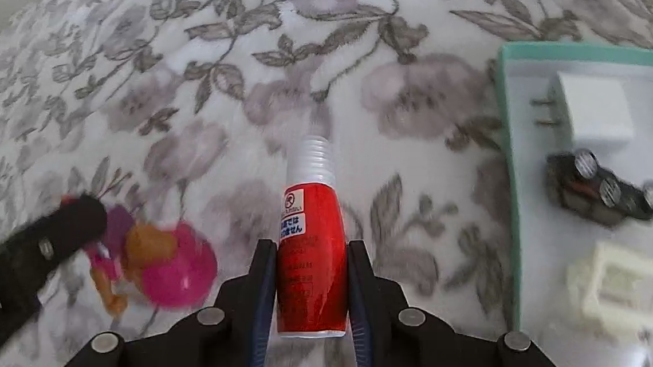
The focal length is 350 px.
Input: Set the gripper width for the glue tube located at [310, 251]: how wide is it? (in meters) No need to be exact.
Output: My estimate is 0.02 m.
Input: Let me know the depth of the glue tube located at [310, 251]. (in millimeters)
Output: The camera is 109 mm from the glue tube located at [310, 251].
